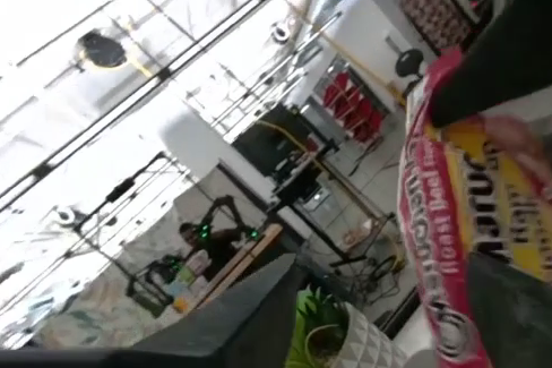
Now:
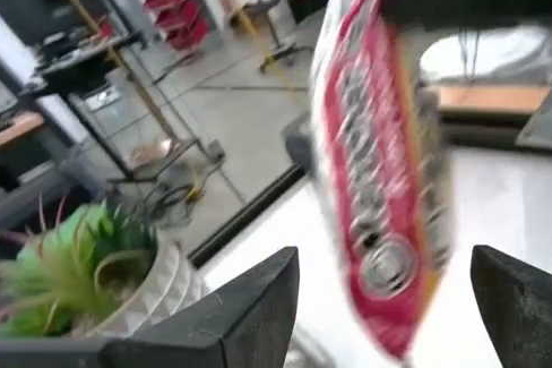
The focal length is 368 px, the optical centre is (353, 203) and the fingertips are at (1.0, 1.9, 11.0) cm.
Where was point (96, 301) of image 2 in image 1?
out of view
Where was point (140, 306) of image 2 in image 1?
out of view
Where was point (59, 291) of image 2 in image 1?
[285, 361]
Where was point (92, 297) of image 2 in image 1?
[307, 365]
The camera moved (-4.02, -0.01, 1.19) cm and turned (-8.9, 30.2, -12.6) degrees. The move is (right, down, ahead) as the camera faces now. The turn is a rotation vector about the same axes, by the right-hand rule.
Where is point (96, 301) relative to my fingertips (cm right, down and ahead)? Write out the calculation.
Same point in image 1: out of view, so can't triangulate
Estimated depth ≈ 24.9 cm
Right of the camera ≈ -17.6 cm
Down from the camera ≈ 6.7 cm
Offset = (right, down, depth) - fingertips = (-17.6, 6.7, 24.9) - (1.0, 1.9, 11.0) = (-18.6, 4.8, 13.9) cm
If I closed now, would that point be between the fingertips? no
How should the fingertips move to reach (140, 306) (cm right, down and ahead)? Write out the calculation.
Same point in image 1: out of view, so can't triangulate
Estimated depth ≈ 26.1 cm
Right of the camera ≈ -15.3 cm
Down from the camera ≈ 7.4 cm
Offset = (right, down, depth) - fingertips = (-15.3, 7.4, 26.1) - (1.0, 1.9, 11.0) = (-16.3, 5.5, 15.1) cm
If I closed now, would that point be between the fingertips? no
